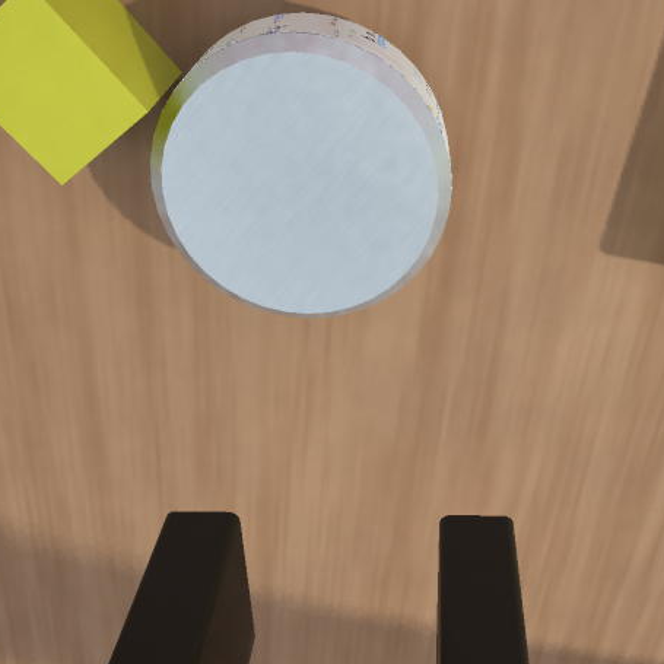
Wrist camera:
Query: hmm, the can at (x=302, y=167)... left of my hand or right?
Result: left
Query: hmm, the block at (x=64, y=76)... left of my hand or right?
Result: left
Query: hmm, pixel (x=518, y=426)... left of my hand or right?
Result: right
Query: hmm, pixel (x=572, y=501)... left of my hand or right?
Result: right
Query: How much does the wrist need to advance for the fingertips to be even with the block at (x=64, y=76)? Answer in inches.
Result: about 5.8in
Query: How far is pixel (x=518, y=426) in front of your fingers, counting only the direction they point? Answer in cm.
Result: about 19.4cm
